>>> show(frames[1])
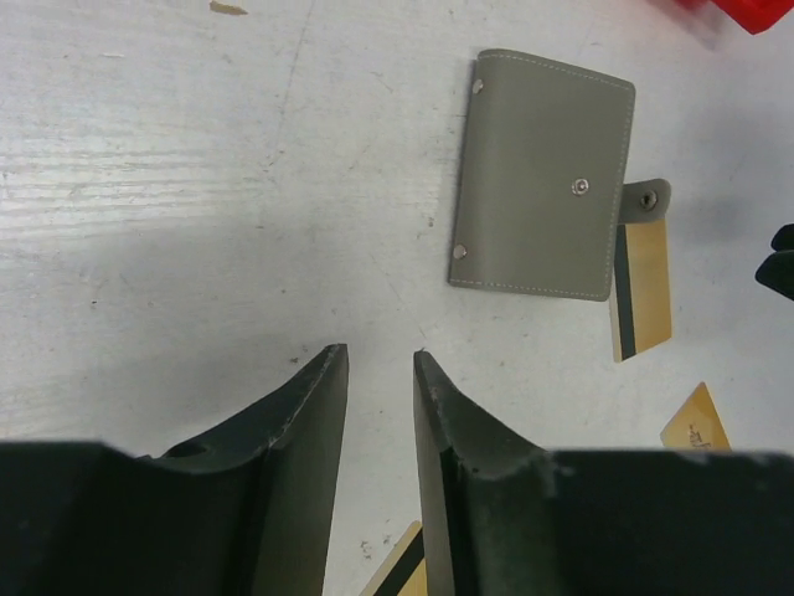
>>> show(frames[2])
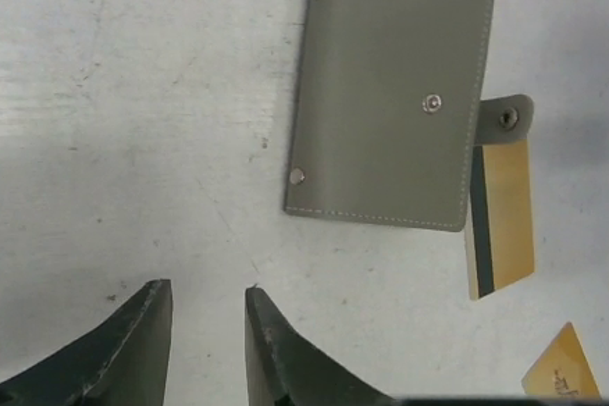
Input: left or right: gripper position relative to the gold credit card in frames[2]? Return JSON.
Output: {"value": "left"}
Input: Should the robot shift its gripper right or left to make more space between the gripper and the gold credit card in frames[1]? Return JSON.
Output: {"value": "left"}
